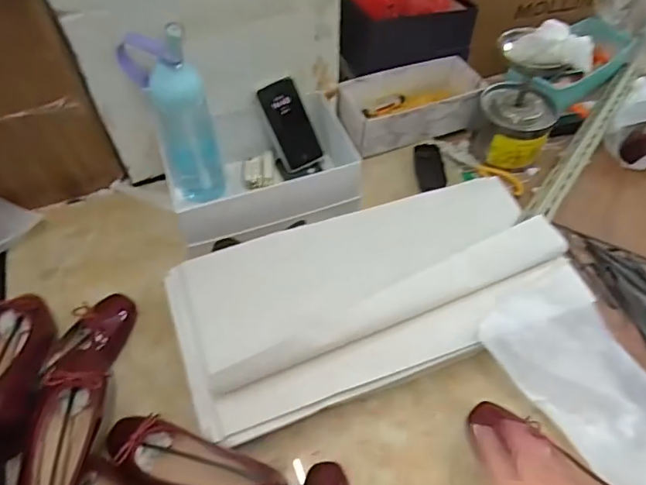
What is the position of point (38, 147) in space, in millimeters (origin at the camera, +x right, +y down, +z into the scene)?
(-474, -158, 823)

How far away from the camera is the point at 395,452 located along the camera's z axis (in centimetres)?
63.1

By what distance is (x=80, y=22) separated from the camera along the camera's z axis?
0.650 meters

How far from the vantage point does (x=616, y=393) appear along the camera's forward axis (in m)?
0.659

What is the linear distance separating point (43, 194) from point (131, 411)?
0.464 meters

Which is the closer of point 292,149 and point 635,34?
point 292,149

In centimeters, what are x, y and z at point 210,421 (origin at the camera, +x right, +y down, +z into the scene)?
(-13.6, 21.6, 59.5)

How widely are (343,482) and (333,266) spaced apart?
0.880ft

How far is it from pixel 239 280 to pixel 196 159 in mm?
252

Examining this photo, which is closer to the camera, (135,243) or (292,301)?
(292,301)

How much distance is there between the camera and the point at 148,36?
690mm

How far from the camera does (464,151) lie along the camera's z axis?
970mm

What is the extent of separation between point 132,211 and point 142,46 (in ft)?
0.908

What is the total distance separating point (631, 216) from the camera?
35.78 inches

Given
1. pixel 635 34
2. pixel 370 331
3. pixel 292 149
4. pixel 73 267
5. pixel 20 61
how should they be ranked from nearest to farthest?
1. pixel 370 331
2. pixel 20 61
3. pixel 73 267
4. pixel 292 149
5. pixel 635 34

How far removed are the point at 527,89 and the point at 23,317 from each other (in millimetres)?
884

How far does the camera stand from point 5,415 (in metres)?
0.570

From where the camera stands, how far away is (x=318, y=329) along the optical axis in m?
0.617

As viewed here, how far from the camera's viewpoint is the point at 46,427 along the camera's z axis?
0.569 m

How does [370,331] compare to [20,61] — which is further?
[20,61]

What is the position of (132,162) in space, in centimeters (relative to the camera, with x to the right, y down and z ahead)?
(-33.1, -13.9, 85.9)

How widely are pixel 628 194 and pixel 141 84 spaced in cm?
88.4

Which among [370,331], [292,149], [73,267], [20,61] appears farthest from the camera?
[292,149]
